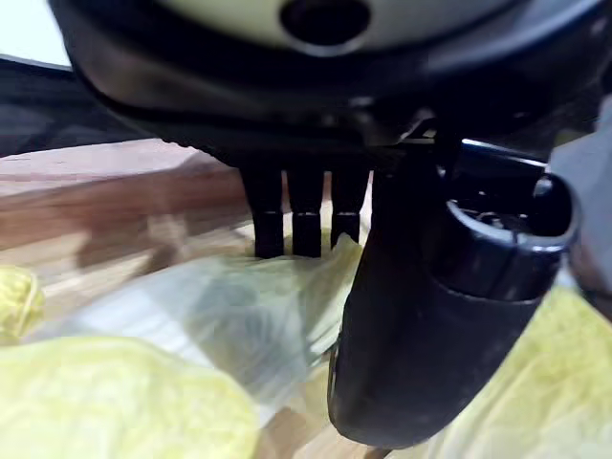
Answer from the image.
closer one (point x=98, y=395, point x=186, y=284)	point x=98, y=395
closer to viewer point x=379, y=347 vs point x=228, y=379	point x=379, y=347
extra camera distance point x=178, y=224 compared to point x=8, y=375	4 inches
